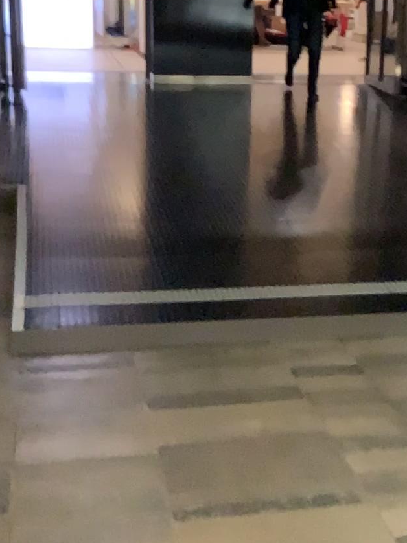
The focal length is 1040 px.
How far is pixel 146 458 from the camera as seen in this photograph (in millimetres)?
3447

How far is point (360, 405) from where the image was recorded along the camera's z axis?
386cm

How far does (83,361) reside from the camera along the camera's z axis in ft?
14.1

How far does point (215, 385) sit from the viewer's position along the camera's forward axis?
159 inches

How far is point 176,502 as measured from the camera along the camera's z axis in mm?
3159
